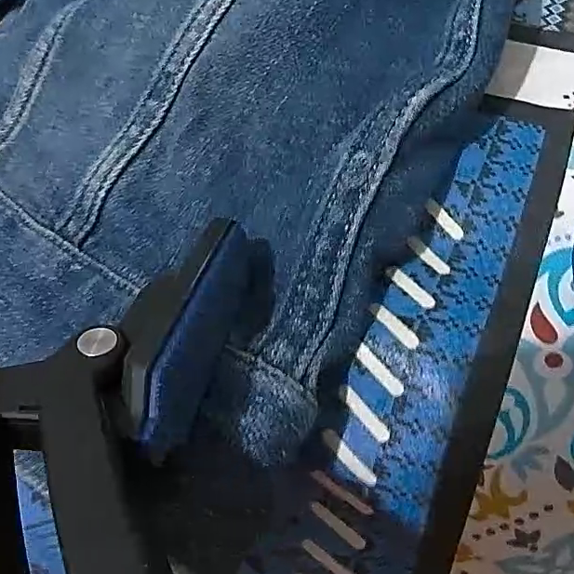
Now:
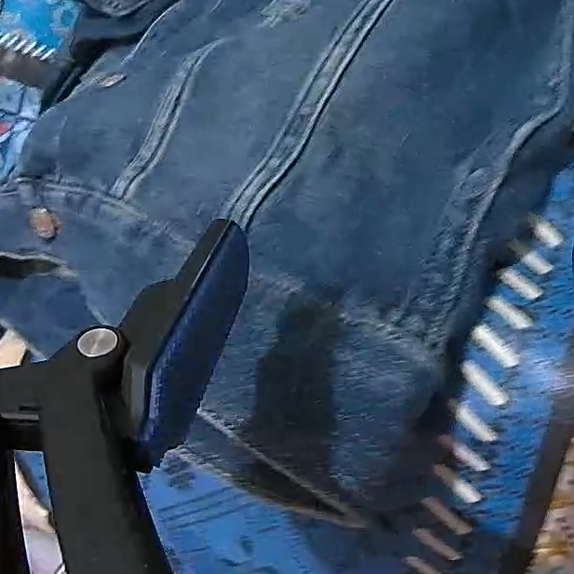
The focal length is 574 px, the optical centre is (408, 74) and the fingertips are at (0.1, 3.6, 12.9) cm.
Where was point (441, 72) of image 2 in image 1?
[331, 23]
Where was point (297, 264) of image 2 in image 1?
[151, 261]
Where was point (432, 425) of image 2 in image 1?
[303, 459]
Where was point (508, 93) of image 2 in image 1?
[408, 49]
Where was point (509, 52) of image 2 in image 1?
[413, 1]
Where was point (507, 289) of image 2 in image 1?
[398, 295]
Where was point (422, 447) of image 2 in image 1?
[294, 485]
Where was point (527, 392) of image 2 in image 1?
[417, 428]
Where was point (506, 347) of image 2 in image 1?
[394, 370]
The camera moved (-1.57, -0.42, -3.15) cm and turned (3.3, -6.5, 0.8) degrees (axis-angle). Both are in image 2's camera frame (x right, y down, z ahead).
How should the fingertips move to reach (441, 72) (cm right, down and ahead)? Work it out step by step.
In image 1: (331, 23)
Lens distortion: small
Without the rotation = (331, 23) rotated by (-3.3, 6.5, -0.8) degrees = (396, 57)
Disparity in x = 396 − 441 = -45 px
Pixels from centre = 396 − 408 = -12 px
Depth = (focal length × move right − pixels from centre × move ahead) ÷ disparity = (574 × (-1.57) − (-12) × (-3.15)) ÷ (-45) = (-901.18 − 37.8) ÷ (-45) = -938.98 ÷ (-45) = 20.9 cm
Right of the camera = (x − centre x) × depth ÷ focal length = (441 − 408) × 20.9 ÷ 574 = 1.2 cm
Down from the camera = (y − centre y) × depth ÷ focal length = (72 − 74) × 20.9 ÷ 574 = -0.1 cm
From the fingertips = (right, down, depth) − fingertips = (1.2, -0.1, 20.9) − (0.1, 3.6, 12.9) = (1.1, -3.7, 8.0) cm
Would closing now pinch that exact spot? no
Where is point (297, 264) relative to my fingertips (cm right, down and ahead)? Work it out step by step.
In image 1: (151, 261)
Lens distortion: too large to triangulate
Depth ≈ 14.6 cm
Right of the camera ≈ -3.0 cm
Down from the camera ≈ 5.1 cm
From the fingertips = (right, down, depth) − fingertips = (-3.0, 5.1, 14.6) − (0.1, 3.6, 12.9) = (-3.1, 1.5, 1.7) cm
Would closing now pinch that exact spot? no
